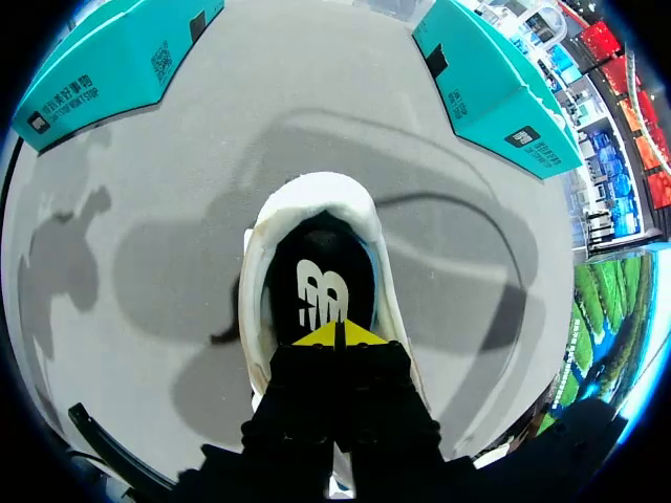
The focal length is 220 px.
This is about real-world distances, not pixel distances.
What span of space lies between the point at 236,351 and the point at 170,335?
6.5 cm

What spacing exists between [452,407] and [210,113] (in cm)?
46.8

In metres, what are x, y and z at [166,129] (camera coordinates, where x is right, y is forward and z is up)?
(-0.185, 0.160, 0.119)

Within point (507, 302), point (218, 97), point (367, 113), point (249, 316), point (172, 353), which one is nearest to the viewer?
point (249, 316)

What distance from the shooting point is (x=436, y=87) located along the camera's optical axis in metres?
0.282

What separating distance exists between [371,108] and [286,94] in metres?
0.101

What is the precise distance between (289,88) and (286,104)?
0.027m

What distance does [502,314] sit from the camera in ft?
0.848

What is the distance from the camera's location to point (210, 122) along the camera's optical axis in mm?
176

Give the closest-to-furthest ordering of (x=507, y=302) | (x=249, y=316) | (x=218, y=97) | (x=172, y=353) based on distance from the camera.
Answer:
(x=249, y=316)
(x=172, y=353)
(x=218, y=97)
(x=507, y=302)

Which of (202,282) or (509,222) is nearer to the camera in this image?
(202,282)

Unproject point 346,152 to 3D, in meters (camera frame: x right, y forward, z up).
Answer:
(0.006, 0.213, 0.090)

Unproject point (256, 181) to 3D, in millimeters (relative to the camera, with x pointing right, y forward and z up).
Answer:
(-75, 184, 53)

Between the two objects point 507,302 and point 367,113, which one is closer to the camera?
point 367,113

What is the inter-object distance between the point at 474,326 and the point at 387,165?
230 mm

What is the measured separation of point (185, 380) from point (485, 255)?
37.9cm

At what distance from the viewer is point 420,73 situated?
0.277 m

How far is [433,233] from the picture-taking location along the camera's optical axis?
0.232 metres

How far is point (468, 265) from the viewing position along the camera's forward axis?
243 mm

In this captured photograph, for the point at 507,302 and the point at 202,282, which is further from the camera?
the point at 507,302

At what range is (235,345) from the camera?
160 mm

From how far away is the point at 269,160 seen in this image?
0.190m

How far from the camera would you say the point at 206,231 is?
6.53 inches
